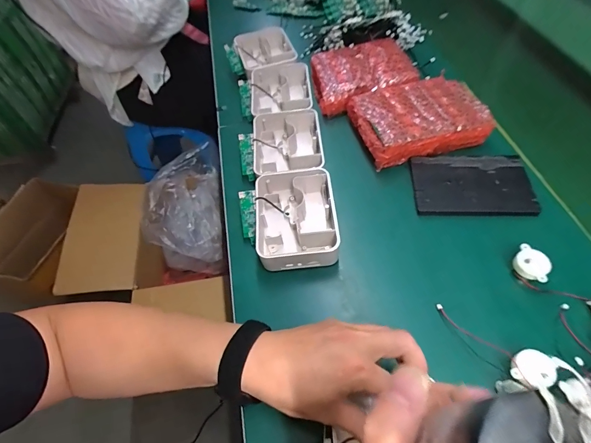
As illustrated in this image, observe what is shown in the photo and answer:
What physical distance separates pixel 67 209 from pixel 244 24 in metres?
0.807

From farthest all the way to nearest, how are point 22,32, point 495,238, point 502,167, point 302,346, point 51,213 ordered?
point 22,32
point 51,213
point 502,167
point 495,238
point 302,346

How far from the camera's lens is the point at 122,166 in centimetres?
158.0

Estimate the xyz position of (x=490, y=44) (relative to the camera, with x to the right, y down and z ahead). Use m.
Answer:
(0.602, -0.548, 1.056)

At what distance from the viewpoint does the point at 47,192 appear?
111.6cm

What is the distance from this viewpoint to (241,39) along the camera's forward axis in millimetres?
656

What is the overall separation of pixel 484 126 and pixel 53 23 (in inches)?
37.49

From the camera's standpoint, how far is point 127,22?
753 millimetres

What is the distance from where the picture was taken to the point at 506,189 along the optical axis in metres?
0.448

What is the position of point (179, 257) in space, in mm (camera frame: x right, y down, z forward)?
(-341, 107, 1004)

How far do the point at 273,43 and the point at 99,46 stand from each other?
0.451m

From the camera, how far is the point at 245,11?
794 millimetres

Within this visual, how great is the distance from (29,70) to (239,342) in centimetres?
174.5

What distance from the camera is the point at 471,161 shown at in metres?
0.479

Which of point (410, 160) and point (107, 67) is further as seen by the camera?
point (107, 67)

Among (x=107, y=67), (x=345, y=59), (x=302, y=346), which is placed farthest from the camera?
(x=107, y=67)

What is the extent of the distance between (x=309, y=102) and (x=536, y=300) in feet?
1.329

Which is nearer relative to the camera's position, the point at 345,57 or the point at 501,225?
the point at 501,225

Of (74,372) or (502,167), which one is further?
(502,167)

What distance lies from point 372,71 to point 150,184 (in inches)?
27.12

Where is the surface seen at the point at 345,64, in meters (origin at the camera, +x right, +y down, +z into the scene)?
(0.084, -0.263, 0.575)

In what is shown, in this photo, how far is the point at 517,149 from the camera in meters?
0.491

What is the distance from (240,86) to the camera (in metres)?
0.581
